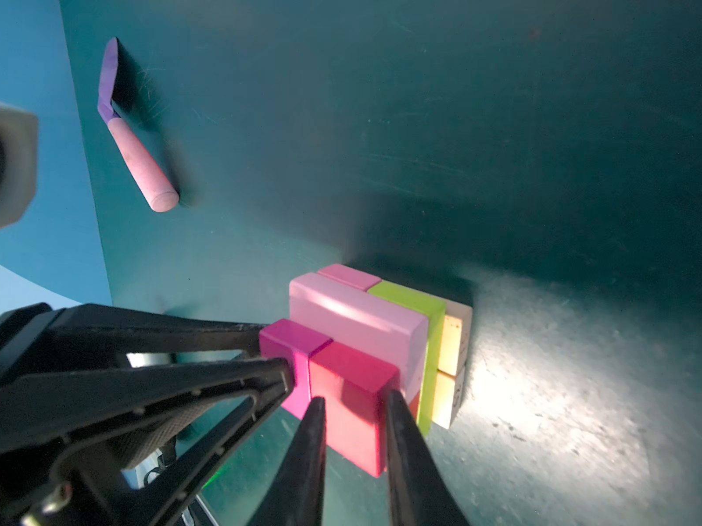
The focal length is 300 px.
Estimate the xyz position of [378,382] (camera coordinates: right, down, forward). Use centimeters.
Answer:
(0.9, 3.6, 9.9)

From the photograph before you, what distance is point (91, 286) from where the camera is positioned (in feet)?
1.78

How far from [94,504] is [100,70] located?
470 millimetres

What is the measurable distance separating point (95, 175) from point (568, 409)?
0.63m

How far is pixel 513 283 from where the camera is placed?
0.386 feet

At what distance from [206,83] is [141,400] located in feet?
0.71

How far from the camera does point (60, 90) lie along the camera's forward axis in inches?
17.23

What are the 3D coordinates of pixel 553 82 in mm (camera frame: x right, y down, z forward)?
(67, -56, 95)

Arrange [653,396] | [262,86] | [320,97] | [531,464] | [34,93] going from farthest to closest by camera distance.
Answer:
[34,93]
[262,86]
[320,97]
[531,464]
[653,396]

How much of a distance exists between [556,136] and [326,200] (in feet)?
0.36

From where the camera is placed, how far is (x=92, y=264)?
530 millimetres

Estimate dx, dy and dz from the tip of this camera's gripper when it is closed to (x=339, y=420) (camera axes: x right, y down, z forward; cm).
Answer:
(-0.2, 0.7, 0.9)

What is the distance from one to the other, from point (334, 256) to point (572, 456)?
0.430ft

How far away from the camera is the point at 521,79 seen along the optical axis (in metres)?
0.10

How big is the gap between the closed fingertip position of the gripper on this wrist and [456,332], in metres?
0.05

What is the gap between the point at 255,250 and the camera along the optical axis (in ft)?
0.73

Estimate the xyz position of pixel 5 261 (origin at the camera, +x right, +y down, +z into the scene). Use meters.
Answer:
(-0.544, -0.002, 0.459)

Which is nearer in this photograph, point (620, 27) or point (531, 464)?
point (620, 27)

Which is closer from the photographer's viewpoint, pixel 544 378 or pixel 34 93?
pixel 544 378

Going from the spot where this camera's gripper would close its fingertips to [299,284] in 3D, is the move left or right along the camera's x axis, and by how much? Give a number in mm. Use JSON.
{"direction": "left", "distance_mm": 20}

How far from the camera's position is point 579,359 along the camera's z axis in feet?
0.36

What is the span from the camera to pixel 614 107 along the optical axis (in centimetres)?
8.8

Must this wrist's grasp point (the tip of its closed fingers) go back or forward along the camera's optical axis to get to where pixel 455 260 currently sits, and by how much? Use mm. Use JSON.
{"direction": "forward", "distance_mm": 32}

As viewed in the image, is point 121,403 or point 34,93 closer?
point 121,403

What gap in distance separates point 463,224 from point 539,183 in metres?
0.03

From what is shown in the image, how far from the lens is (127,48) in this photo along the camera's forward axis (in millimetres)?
293

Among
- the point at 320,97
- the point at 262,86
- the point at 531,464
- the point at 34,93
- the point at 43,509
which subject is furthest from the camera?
the point at 34,93
